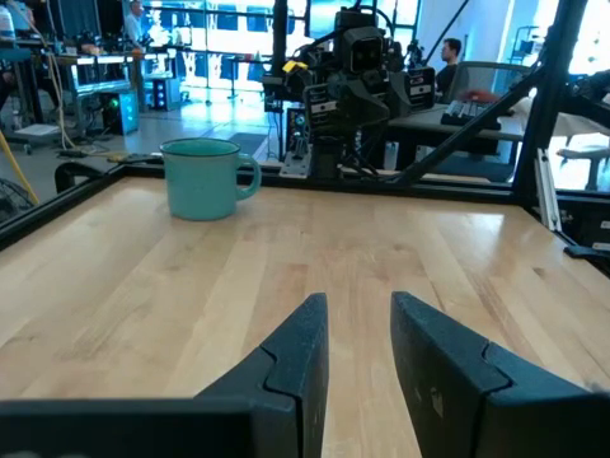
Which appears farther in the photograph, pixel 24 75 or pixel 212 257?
pixel 24 75

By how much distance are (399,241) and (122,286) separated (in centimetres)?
34.8

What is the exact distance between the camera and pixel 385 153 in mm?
1224

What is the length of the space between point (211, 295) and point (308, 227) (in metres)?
0.21

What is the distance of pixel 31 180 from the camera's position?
10.813 feet

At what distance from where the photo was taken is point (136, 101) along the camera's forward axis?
4.69 meters

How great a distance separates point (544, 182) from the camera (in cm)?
67.7

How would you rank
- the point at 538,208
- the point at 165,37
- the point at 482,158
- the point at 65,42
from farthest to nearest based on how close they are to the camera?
the point at 165,37 → the point at 65,42 → the point at 482,158 → the point at 538,208

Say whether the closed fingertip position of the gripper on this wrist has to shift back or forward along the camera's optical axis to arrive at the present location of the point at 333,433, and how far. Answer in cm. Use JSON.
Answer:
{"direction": "forward", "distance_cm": 16.2}

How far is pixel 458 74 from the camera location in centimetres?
236.4

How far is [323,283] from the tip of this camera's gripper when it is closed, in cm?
34.4

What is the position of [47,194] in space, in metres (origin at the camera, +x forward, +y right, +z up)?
(3.070, -1.889, 0.256)

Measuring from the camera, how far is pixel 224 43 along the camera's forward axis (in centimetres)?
485.5

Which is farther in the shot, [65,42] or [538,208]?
[65,42]

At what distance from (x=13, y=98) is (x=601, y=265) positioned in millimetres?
5282

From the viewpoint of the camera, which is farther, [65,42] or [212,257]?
[65,42]

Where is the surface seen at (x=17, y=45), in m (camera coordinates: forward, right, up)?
(3.825, -2.623, 1.675)

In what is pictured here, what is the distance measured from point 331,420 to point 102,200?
20.46 inches

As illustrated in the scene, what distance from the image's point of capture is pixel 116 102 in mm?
4604

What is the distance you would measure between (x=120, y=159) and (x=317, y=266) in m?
0.50

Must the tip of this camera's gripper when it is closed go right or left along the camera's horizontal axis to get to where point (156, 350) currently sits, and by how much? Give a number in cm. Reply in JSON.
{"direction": "left", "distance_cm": 13.5}

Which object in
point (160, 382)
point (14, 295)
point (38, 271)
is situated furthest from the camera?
point (38, 271)

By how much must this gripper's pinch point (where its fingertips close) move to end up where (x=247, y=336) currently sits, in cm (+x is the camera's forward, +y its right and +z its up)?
(25.2, -6.4, -7.4)

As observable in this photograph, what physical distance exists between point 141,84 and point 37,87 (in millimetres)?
1042

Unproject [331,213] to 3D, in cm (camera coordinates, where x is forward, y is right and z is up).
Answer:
(64.7, 4.2, 2.5)

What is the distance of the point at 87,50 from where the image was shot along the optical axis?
4.30m

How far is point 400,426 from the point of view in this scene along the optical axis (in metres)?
0.28
